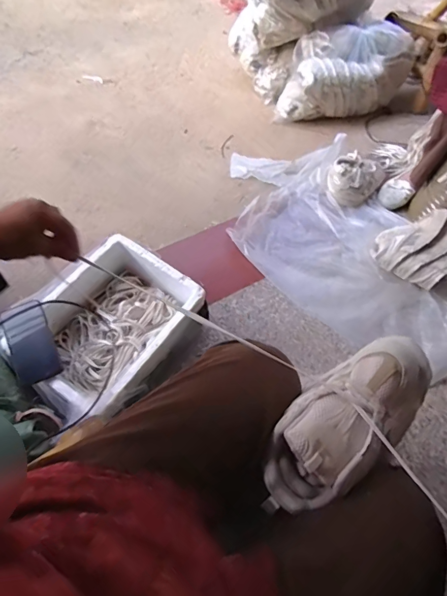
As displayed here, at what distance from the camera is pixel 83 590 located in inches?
9.83

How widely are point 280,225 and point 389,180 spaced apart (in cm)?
40.6

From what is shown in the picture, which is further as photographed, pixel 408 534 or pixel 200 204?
pixel 200 204

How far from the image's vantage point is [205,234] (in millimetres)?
1116

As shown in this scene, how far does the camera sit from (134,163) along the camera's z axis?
1.283m

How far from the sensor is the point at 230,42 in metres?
1.492

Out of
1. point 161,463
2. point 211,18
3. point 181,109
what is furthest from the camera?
point 211,18

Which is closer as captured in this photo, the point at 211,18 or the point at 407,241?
the point at 407,241

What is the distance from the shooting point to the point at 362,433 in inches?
17.56

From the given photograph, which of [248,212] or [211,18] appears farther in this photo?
[211,18]

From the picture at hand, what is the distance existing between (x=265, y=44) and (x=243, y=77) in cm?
21.0

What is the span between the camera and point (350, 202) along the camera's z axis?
1192 mm

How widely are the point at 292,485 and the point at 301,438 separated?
3.33 inches

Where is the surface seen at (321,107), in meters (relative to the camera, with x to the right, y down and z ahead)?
(0.342, -0.665, 1.396)

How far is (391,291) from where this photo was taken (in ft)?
3.539

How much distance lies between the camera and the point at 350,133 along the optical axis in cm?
144.9

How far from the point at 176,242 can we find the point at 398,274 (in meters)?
0.605

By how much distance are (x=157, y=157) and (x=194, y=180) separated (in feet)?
0.544

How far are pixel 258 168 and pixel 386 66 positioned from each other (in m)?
0.639

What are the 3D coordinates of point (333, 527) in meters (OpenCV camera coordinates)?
(0.116, 0.241, 0.420)

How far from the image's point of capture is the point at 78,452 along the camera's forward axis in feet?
1.412

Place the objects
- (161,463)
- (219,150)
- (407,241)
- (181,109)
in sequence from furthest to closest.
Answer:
1. (181,109)
2. (219,150)
3. (407,241)
4. (161,463)

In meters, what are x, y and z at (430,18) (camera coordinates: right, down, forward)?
(0.711, -0.961, 1.373)
